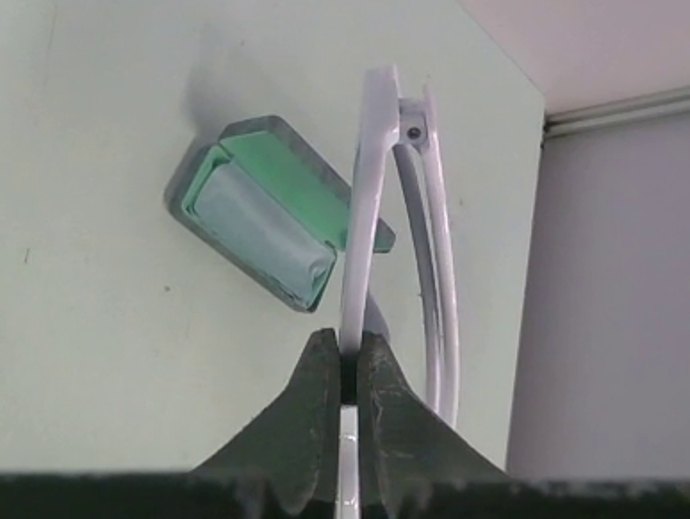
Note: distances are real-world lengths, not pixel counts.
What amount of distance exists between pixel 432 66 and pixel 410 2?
75 mm

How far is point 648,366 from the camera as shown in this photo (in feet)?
2.833

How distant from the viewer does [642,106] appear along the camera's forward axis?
965 millimetres

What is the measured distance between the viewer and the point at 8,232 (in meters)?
0.440

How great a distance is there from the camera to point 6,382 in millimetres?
435

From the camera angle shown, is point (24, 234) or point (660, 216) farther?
point (660, 216)

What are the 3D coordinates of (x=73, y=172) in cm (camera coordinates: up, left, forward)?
(5.9, 18.4, 47.4)

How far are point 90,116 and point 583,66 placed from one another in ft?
2.249

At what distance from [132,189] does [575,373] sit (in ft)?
2.138

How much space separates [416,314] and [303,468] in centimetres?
67.1

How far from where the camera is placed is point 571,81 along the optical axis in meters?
0.963

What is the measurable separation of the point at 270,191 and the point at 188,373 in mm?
160

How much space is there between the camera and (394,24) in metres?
0.746

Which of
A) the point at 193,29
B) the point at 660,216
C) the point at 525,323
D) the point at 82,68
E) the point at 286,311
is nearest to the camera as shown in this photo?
the point at 82,68

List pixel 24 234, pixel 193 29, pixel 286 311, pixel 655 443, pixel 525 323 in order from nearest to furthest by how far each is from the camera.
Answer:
1. pixel 24 234
2. pixel 193 29
3. pixel 286 311
4. pixel 655 443
5. pixel 525 323

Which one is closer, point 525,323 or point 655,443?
point 655,443

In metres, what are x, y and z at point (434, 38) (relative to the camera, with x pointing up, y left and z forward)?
(0.256, -0.103, 0.800)

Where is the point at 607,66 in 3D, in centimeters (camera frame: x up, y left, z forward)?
(25.7, -35.0, 91.7)

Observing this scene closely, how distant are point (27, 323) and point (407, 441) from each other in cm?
41.6

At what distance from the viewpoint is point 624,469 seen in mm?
839

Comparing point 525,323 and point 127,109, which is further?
point 525,323

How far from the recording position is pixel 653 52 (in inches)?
34.30

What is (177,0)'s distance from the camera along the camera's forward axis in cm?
54.3
